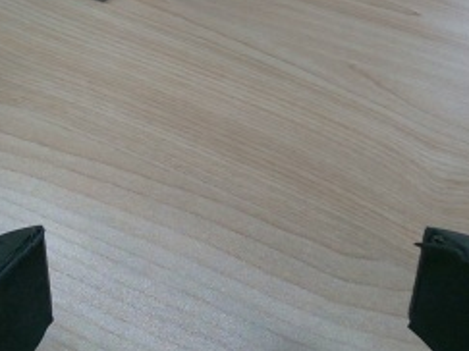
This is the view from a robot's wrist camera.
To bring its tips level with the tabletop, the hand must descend 1.4in.
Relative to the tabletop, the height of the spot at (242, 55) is 0.0in.
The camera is 5.4in above the tabletop.
